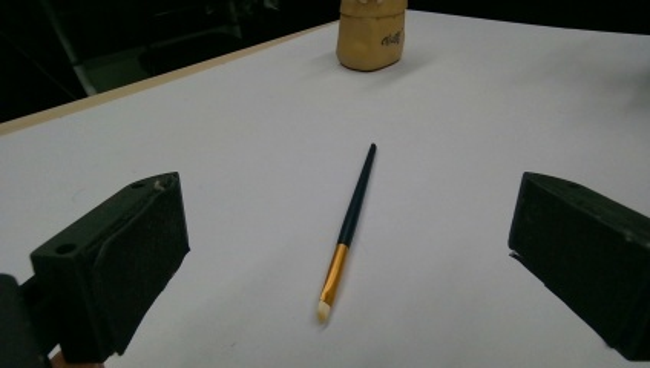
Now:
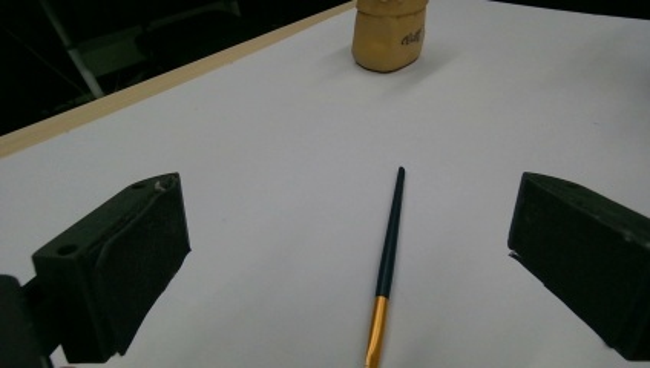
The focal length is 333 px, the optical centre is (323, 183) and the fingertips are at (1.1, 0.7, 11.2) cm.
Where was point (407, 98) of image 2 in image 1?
[386, 92]
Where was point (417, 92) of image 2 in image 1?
[396, 87]
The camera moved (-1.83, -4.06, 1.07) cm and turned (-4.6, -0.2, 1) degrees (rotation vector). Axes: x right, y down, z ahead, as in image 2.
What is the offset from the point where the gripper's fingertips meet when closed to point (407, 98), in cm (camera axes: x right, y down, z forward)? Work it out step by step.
Match in image 1: (386, 92)
Lens distortion: small
Corrected for the turn = (386, 92) rotated by (4.6, 0.2, -1) degrees = (387, 61)
Shift in y = 61 - 98 = -37 px
Pixels from centre = 61 - 183 = -122 px
Depth = (focal length * move down - pixels from centre * move ahead) / shift = (333 * (-4.06) - (-122) * 1.07) / (-37) = (-1351.98 - (-130.54)) / (-37) = -1221.44 / (-37) = 33.0 cm
Right of the camera = (x - centre x) * depth / focal length = (407 - 323) * 33.0 / 333 = 8.3 cm
Down from the camera = (y - centre y) * depth / focal length = (98 - 183) * 33.0 / 333 = -8.4 cm
Offset = (right, down, depth) - fingertips = (8.3, -8.4, 33.0) - (1.1, 0.7, 11.2) = (7.2, -9.1, 21.8) cm
If I closed now, would that point be between the fingertips? no
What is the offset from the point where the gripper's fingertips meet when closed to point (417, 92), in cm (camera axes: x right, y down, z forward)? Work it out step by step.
Match in image 1: (396, 87)
Lens distortion: small
Corrected for the turn = (396, 87) rotated by (4.6, 0.2, -1) degrees = (397, 56)
Shift in y = 56 - 92 = -36 px
Pixels from centre = 56 - 183 = -127 px
Depth = (focal length * move down - pixels from centre * move ahead) / shift = (333 * (-4.06) - (-127) * 1.07) / (-36) = (-1351.98 - (-135.89)) / (-36) = -1216.09 / (-36) = 33.8 cm
Right of the camera = (x - centre x) * depth / focal length = (417 - 323) * 33.8 / 333 = 9.5 cm
Down from the camera = (y - centre y) * depth / focal length = (92 - 183) * 33.8 / 333 = -9.2 cm
Offset = (right, down, depth) - fingertips = (9.5, -9.2, 33.8) - (1.1, 0.7, 11.2) = (8.4, -9.9, 22.6) cm
If I closed now, would that point be between the fingertips? no
